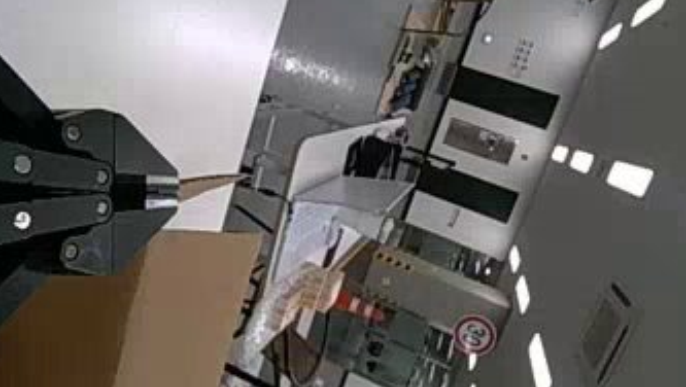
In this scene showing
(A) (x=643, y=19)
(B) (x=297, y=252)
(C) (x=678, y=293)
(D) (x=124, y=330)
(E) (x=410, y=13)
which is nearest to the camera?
(D) (x=124, y=330)

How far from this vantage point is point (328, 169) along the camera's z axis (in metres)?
1.270

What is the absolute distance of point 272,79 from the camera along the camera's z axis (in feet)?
8.073

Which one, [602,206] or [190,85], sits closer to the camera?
[190,85]

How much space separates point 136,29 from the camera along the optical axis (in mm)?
339

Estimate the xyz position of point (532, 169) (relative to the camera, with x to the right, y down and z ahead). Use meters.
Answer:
(4.228, -0.530, 9.790)

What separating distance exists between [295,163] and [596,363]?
3.858 meters

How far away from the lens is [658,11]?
237.86 inches

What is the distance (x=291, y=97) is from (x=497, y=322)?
6.628 meters

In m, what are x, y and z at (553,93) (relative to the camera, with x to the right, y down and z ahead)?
(4.522, -2.155, 9.407)

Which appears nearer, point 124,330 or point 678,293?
point 124,330

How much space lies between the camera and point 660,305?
3.148m

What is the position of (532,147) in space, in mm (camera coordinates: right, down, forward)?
(4200, -1030, 9723)

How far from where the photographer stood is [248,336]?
45.39 inches

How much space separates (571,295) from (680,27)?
331.9cm

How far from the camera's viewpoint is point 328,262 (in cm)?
159.9

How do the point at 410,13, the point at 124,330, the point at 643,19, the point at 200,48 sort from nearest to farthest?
the point at 124,330 → the point at 200,48 → the point at 410,13 → the point at 643,19

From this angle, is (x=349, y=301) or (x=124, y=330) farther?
(x=349, y=301)

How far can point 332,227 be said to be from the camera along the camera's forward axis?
1499mm

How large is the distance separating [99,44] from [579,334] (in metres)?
5.042

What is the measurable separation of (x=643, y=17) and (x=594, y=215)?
3512mm

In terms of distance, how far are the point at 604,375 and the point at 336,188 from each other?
3.507 meters

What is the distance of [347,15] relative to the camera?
9.915 feet
